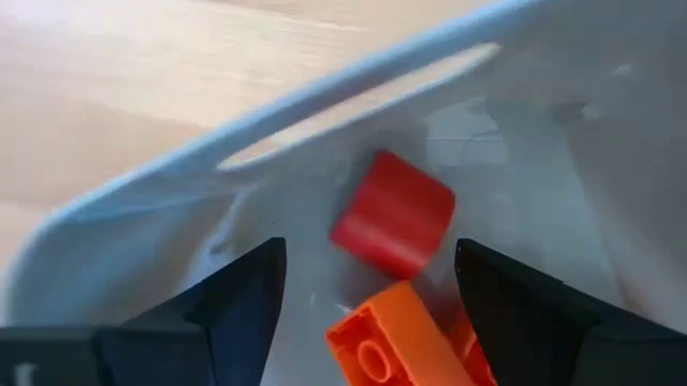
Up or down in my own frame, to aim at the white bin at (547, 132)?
Up
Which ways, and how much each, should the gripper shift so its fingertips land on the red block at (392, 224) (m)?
0.006 m to the right / 0.005 m up / 0.007 m forward
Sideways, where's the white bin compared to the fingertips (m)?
0.062 m to the right
